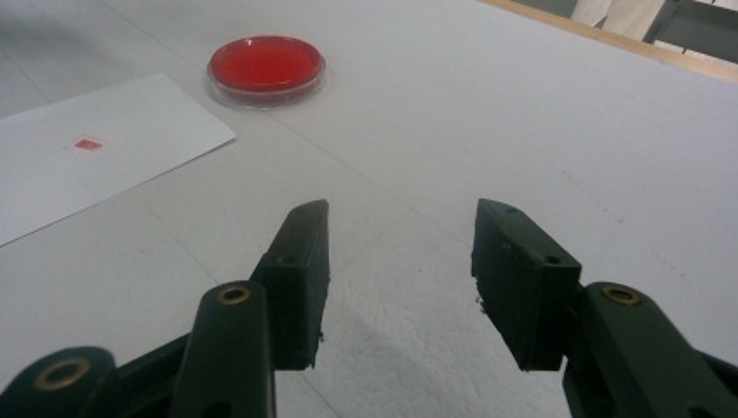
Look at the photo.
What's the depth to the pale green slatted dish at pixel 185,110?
Not in this picture
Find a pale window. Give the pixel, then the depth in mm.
No pale window in view
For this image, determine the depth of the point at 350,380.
132 mm
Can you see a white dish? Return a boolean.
False
